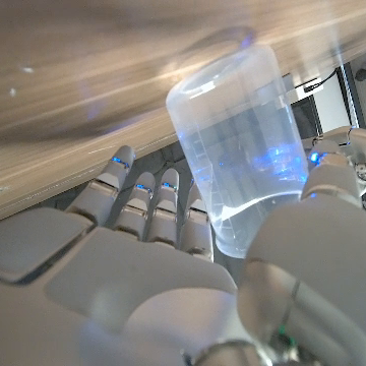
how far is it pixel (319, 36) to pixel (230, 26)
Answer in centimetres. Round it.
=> approximately 15 cm
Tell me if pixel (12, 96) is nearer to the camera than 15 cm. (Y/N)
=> Y
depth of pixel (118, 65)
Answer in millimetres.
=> approximately 94 mm
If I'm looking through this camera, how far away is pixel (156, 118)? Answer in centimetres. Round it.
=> approximately 23 cm
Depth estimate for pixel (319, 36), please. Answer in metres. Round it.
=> approximately 0.19 m
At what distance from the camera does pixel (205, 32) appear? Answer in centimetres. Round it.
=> approximately 10 cm
